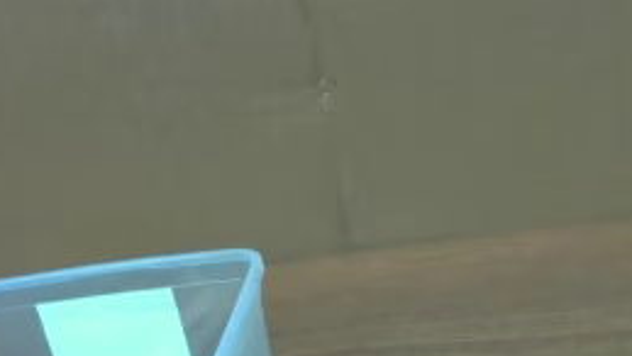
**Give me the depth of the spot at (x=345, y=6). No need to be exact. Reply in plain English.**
The spot at (x=345, y=6) sits about 58 centimetres away.

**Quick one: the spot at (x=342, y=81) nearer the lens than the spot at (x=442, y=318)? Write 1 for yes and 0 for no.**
0

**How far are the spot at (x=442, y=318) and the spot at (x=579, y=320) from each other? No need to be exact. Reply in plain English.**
About 9 centimetres.

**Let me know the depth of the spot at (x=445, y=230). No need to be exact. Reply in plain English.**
Depth: 63 centimetres.

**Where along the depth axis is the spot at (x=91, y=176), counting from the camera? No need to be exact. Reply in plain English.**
Maybe 66 centimetres.

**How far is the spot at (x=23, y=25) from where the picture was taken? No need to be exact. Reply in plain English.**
About 62 centimetres.

